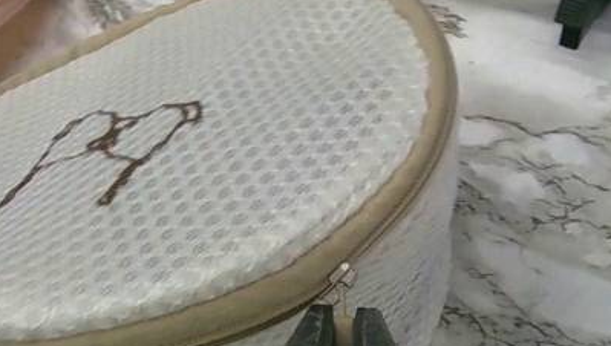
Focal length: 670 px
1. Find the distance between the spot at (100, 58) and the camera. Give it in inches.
approx. 8.3 inches
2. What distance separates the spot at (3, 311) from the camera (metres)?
approx. 0.135 metres
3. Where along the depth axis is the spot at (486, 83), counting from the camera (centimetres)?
approx. 30.8 centimetres
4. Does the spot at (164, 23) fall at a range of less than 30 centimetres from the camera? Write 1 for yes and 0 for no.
1
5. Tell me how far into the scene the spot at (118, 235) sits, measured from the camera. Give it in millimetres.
approx. 144 millimetres
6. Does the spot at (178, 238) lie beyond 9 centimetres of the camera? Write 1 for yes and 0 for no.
1
